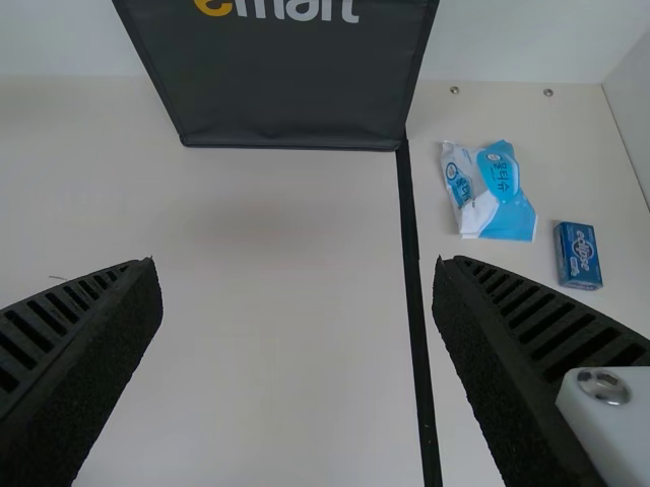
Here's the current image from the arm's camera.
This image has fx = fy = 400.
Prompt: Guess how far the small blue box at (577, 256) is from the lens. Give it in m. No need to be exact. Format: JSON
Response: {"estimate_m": 0.46}

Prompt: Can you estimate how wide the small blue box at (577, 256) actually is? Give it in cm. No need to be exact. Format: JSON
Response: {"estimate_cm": 4}

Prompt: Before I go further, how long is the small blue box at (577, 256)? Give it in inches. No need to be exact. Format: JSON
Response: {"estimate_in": 3}

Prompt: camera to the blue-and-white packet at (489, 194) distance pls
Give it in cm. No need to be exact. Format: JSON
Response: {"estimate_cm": 44}

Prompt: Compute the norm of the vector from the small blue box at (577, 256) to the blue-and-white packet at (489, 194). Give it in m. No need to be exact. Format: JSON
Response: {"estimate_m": 0.13}

